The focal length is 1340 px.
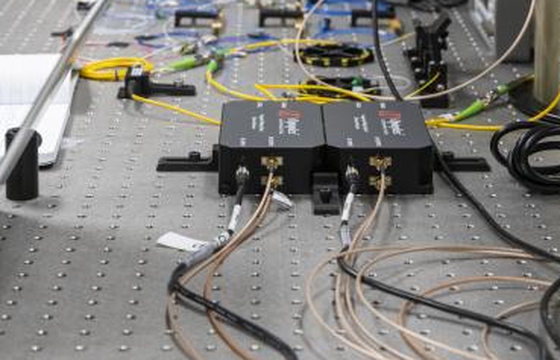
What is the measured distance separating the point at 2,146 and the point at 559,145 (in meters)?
0.56

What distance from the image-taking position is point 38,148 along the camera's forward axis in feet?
4.31

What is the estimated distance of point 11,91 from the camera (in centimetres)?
151

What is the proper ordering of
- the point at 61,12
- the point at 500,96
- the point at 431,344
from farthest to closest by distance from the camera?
the point at 61,12 → the point at 500,96 → the point at 431,344

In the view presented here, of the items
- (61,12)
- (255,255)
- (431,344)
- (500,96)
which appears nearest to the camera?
(431,344)

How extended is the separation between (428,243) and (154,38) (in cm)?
82

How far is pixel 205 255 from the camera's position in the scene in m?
1.10

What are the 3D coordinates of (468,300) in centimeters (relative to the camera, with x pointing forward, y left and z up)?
(104, -15, -9)

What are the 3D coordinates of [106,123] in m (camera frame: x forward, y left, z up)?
(1.51, 0.20, 0.06)

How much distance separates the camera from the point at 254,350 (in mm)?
950

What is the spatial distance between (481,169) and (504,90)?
0.26m

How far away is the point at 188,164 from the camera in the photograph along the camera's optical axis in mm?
1342

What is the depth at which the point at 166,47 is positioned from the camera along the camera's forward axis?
182 centimetres

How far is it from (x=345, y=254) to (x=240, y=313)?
0.14 meters

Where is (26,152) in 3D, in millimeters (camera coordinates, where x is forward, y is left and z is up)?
(1226, 233, 25)

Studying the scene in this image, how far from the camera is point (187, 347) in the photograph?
0.95 metres

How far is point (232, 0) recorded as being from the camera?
212 cm

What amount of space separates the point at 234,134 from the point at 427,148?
184 millimetres

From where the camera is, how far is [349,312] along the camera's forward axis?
101 centimetres

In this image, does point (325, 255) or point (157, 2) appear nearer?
point (325, 255)

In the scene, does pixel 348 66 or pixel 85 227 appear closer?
pixel 85 227

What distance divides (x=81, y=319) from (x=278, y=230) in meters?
0.24

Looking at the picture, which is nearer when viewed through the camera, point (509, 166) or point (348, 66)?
point (509, 166)
